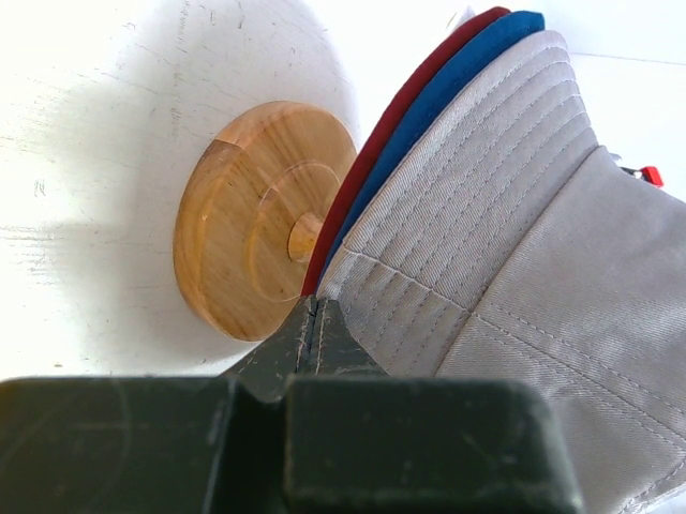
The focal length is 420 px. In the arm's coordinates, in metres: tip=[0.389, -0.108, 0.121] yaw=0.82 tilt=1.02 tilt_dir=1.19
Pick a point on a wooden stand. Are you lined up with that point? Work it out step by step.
Wooden stand: at (265, 181)
Spot straight below the gripper: (319, 308)
Error right in the picture ≈ 0.064 m (as if seen from straight overhead; perspective puts the point's pixel left of the landing spot)
Error up in the picture ≈ 0.008 m
Picture right, in the arm's axes = (cos(yaw), sin(yaw)) = (cos(0.82), sin(0.82)) = (0.682, 0.731)
Picture up, in the arm's axes = (-sin(yaw), cos(yaw)) = (-0.731, 0.682)
Move = error right * picture right + error up * picture up = 0.064 * (0.682, 0.731) + 0.008 * (-0.731, 0.682) = (0.038, 0.052) m
Target = tip + move = (0.389, -0.108) + (0.038, 0.052) = (0.427, -0.056) m
Length of the move = sqrt(0.038^2 + 0.052^2) = 0.064 m
Lined up (within 0.02 m)? 0.064 >= 0.02, so no
